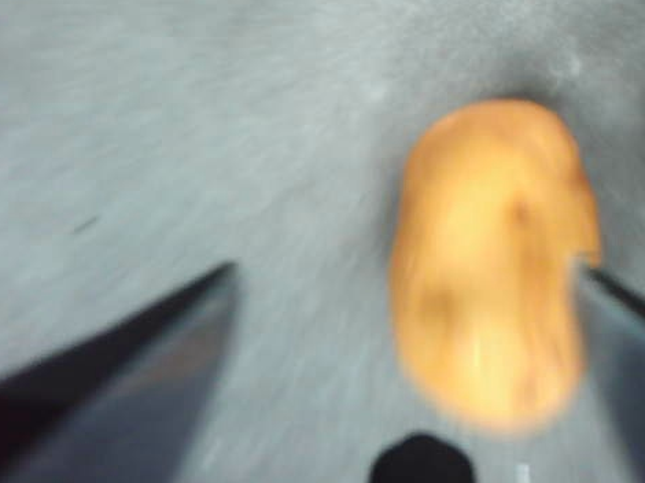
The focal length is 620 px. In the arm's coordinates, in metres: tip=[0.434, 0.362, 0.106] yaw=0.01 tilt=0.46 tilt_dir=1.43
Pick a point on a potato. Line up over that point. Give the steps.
Potato: at (493, 262)
Going straight down, the gripper lands at: (405, 264)
Gap right in the picture ≈ 0.021 m
Gap up in the picture ≈ 0.002 m
Picture right, in the arm's axes = (cos(yaw), sin(yaw)) = (cos(0.01), sin(0.01)) = (1.000, 0.010)
Picture up, in the arm's axes = (-sin(yaw), cos(yaw)) = (-0.010, 1.000)
Move = gap right · picture right + gap up · picture up = 0.021 · (1.000, 0.010) + 0.002 · (-0.010, 1.000) = (0.021, 0.002) m
Target = tip + move = (0.434, 0.362) + (0.021, 0.002) = (0.455, 0.364) m
Length of the move = √(0.021² + 0.002²) = 0.021 m
Lined up before the move (within 0.02 m)? 0.021 ≥ 0.02, so no
